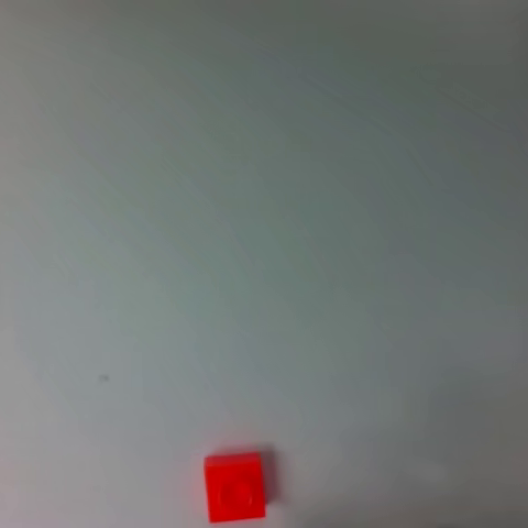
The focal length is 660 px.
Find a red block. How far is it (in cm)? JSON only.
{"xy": [233, 475], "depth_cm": 18.5}
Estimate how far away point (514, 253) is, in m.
0.193
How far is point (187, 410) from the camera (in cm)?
19.0
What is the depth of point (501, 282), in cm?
19.2
